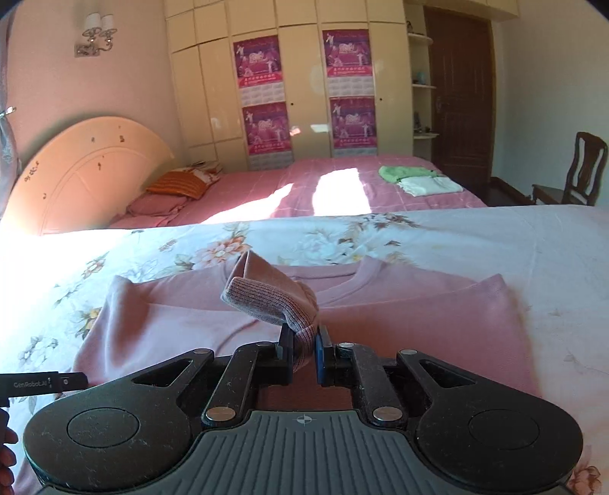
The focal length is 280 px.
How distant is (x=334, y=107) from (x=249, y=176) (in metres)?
0.996

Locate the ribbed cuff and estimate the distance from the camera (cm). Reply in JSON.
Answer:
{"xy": [267, 305], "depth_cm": 12.9}

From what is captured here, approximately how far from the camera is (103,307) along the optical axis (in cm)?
33.4

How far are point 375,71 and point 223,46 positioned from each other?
1330mm

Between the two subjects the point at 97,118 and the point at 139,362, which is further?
the point at 97,118

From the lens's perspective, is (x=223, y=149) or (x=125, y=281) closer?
(x=125, y=281)

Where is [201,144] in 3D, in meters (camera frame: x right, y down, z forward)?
(-0.962, -1.110, 2.362)

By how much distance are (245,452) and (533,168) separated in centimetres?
327.9

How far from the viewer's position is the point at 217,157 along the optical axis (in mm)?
2437

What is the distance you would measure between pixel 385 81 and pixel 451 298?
2.420m

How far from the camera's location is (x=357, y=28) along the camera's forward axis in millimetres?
1744

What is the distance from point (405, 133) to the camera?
2270 mm

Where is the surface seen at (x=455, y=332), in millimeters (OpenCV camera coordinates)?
(149, 68, 247)

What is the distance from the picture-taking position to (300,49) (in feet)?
6.187

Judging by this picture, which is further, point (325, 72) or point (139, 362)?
point (325, 72)

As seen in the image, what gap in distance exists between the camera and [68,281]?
0.416 metres

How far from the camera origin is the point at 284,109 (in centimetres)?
220.2

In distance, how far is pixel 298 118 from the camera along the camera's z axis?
7.346ft
